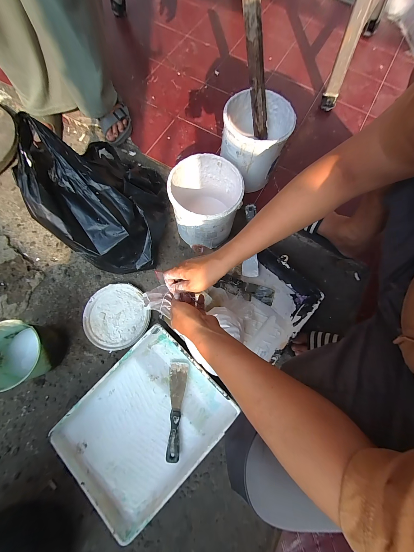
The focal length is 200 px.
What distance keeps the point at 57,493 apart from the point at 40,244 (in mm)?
651

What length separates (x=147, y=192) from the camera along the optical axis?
571 mm

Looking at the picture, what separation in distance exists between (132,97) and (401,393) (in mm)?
1110

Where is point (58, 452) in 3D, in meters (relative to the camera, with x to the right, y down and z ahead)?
(-0.341, 0.406, 0.468)

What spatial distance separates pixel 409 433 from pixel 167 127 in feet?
3.15

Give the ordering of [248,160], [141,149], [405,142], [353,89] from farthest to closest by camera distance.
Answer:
[353,89]
[141,149]
[248,160]
[405,142]

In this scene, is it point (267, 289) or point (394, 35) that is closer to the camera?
point (267, 289)

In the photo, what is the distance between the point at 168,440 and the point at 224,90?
3.833 ft

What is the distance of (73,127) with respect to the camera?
0.78m

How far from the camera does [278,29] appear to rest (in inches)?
36.32

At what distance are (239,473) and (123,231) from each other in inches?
20.41

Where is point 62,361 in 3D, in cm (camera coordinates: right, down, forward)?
(-38.9, 22.9, 54.5)

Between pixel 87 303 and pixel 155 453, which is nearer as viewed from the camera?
pixel 155 453

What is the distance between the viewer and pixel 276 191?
68.4 centimetres

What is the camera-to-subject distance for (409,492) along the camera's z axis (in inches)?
5.53

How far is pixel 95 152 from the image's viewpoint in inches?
24.38

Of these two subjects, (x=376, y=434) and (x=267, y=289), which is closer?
(x=376, y=434)

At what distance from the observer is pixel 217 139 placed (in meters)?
0.73

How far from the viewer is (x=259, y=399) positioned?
233 millimetres

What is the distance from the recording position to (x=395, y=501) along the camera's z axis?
144 millimetres

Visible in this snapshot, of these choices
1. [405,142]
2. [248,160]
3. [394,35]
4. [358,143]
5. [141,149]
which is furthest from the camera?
[394,35]

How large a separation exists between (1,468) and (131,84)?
127.2 cm

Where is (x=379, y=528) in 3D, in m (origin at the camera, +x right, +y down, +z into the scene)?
(0.122, 0.178, 0.144)
